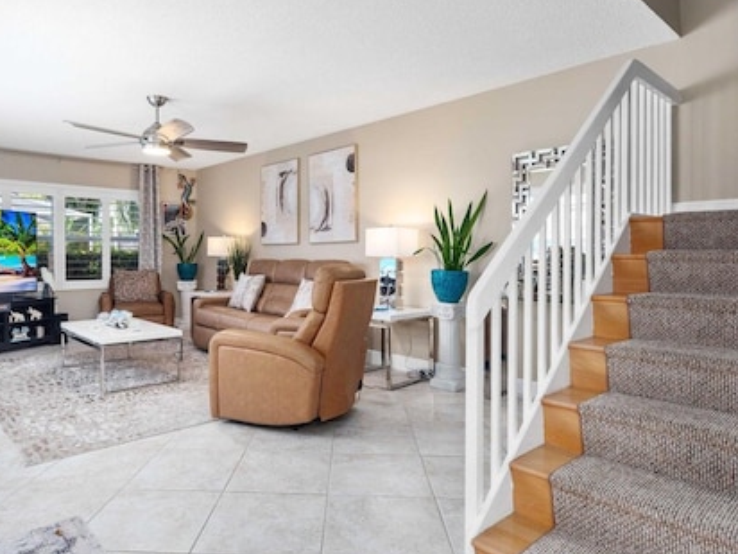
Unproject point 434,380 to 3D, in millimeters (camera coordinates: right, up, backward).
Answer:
(501, -817, -4401)

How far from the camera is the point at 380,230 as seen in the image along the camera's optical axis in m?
4.55

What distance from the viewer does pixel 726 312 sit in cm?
216

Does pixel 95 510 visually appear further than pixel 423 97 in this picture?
No

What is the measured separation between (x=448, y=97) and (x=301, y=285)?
2232mm

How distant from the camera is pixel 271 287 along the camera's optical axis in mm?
5831

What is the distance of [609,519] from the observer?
176 centimetres

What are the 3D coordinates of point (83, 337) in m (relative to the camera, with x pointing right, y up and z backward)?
(-2.35, -0.50, -4.24)

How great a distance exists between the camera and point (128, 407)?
359cm

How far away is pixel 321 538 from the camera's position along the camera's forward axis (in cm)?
212

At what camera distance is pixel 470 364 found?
5.99 feet

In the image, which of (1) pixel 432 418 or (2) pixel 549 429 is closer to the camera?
(2) pixel 549 429

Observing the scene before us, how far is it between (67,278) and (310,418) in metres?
4.95

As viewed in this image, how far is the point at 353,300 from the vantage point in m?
3.19

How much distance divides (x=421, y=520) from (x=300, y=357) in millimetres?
1145

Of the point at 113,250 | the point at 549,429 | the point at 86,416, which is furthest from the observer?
the point at 113,250

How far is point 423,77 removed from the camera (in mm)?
3922

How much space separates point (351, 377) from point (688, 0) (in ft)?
9.91

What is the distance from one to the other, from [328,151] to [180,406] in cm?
309

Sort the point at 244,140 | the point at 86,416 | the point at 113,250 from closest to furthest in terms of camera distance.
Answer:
the point at 86,416 < the point at 244,140 < the point at 113,250

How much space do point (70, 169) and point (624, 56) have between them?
6226 mm

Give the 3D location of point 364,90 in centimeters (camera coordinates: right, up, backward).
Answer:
(-5, 148, -417)

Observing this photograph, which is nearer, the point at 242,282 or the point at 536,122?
the point at 536,122
